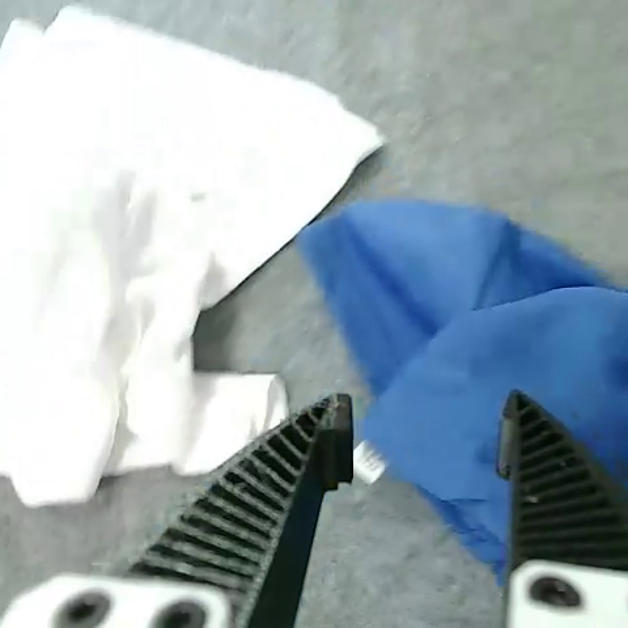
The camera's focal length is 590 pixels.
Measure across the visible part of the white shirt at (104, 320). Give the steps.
Actual span ~ 23.9 cm
Edges: (39, 505), (200, 49)
Apparent span = sqrt((200 - 39)**2 + (505 - 49)**2) = 484 px
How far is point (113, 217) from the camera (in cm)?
26.0
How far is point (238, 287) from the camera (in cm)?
29.0
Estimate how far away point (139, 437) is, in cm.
27.0
